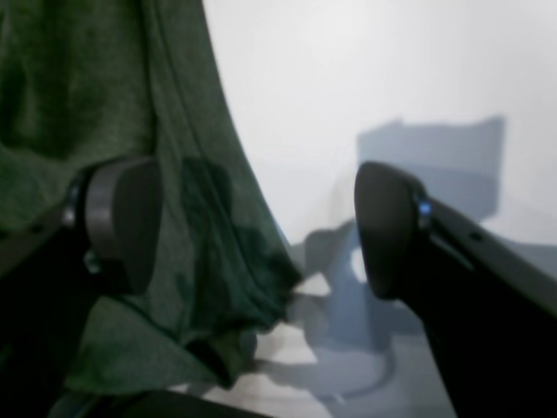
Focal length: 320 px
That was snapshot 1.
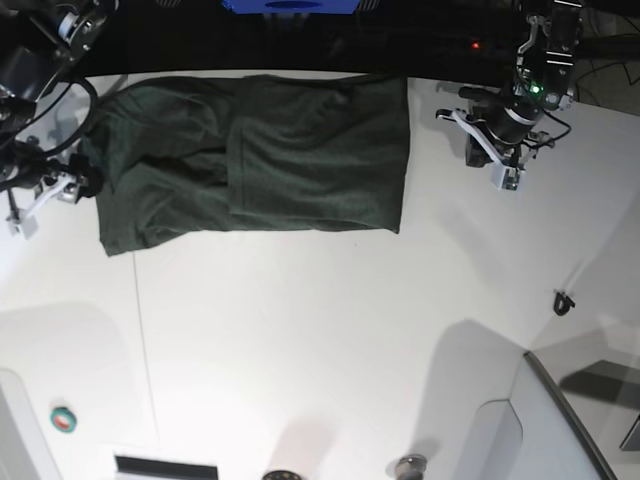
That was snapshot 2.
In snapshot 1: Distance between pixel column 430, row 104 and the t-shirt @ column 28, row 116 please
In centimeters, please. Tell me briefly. 14.8 cm
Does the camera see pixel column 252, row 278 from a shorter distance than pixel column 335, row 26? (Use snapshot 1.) no
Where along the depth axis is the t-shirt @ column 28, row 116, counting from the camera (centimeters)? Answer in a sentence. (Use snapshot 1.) Its depth is about 11.9 cm.
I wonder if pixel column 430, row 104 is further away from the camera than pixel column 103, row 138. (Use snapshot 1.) no
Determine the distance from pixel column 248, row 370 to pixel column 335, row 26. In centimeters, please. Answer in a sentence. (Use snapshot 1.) I get 16.7 cm.
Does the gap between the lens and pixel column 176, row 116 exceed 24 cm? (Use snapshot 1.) no
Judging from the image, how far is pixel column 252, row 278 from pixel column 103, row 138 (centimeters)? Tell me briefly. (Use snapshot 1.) Best guess: 9.1 cm.
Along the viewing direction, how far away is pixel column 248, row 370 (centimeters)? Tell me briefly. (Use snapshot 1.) Close to 17.4 cm.
